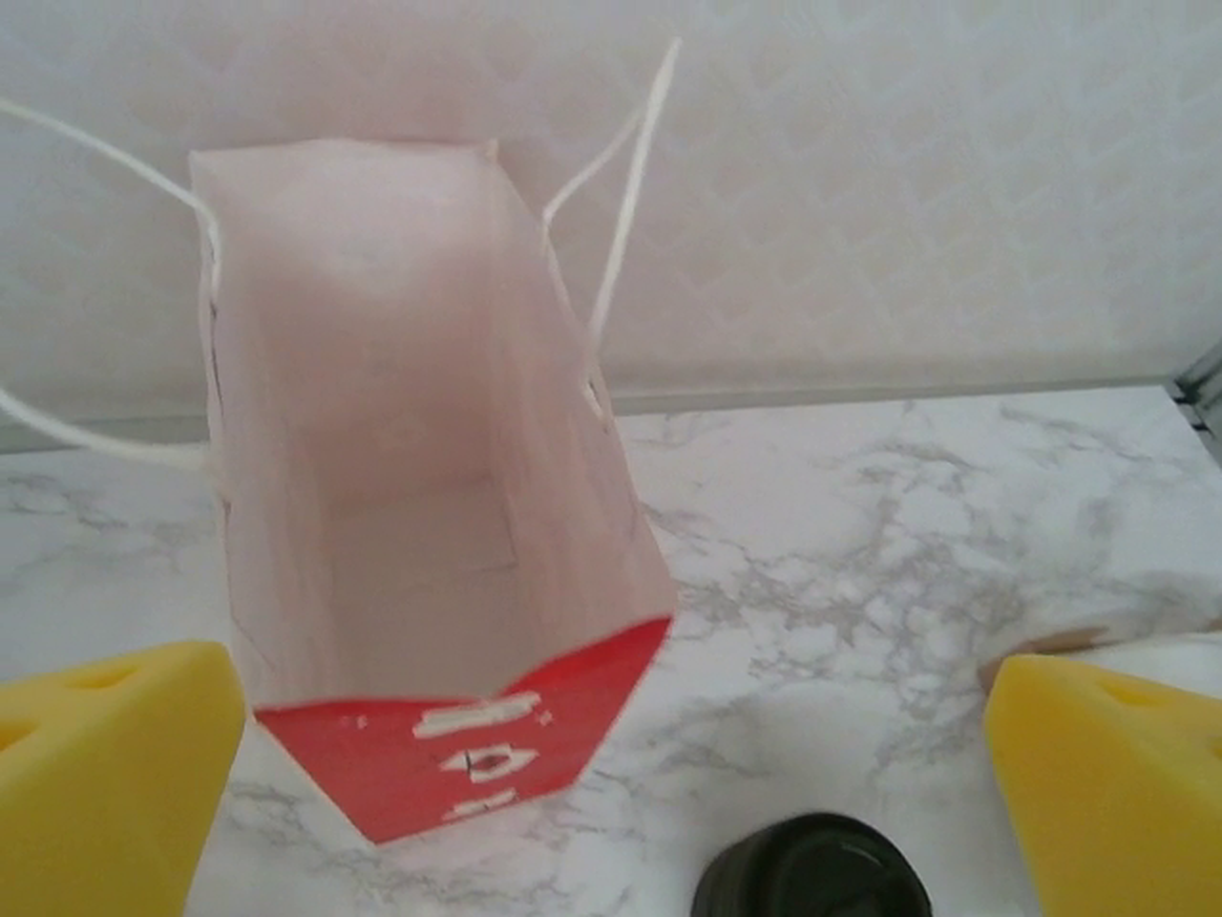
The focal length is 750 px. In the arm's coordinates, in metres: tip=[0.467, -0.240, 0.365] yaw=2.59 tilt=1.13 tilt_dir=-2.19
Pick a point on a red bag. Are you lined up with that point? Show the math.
Red bag: at (409, 495)
Where the gripper would land, going straight down: (518, 902)
Offset right in the picture ≈ -0.091 m
Offset up in the picture ≈ 0.232 m
Picture right, in the arm's axes = (cos(yaw), sin(yaw)) = (cos(2.59), sin(2.59)) = (-0.852, 0.524)
Picture up, in the arm's axes = (-sin(yaw), cos(yaw)) = (-0.524, -0.852)
Move = offset right × picture right + offset up × picture up = -0.091 × (-0.852, 0.524) + 0.232 × (-0.524, -0.852) = (-0.044, -0.245) m
Target = tip + move = (0.467, -0.240) + (-0.044, -0.245) = (0.423, -0.485) m
Length of the move = √((-0.044)² + (-0.245)²) = 0.249 m
Lined up (within 0.02 m)? 0.249 ≥ 0.02, so no
